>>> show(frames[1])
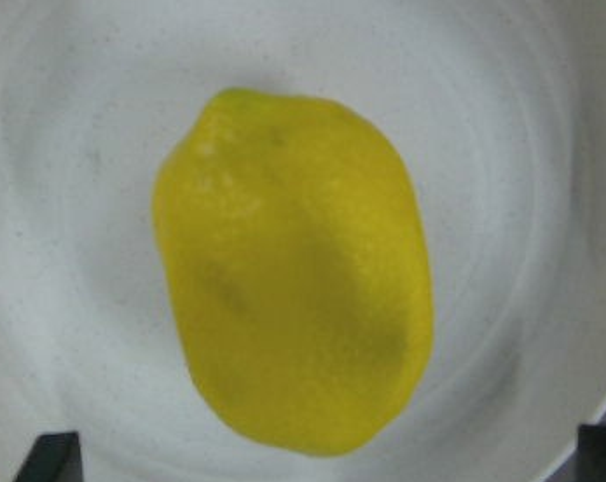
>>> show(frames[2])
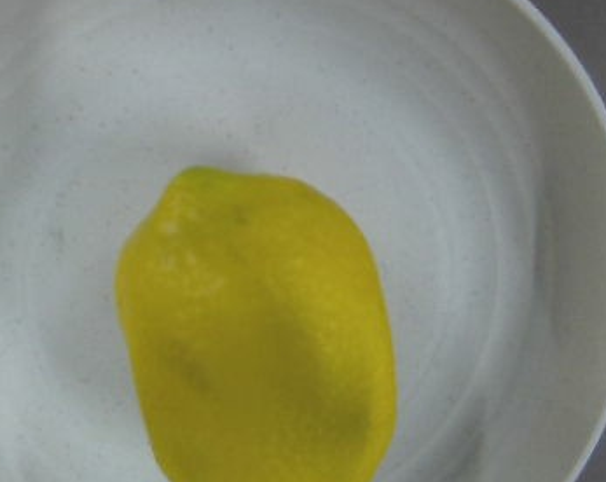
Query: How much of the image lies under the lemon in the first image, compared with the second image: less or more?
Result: More.
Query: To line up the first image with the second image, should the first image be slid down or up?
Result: Down.
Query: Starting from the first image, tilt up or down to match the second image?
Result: Up.
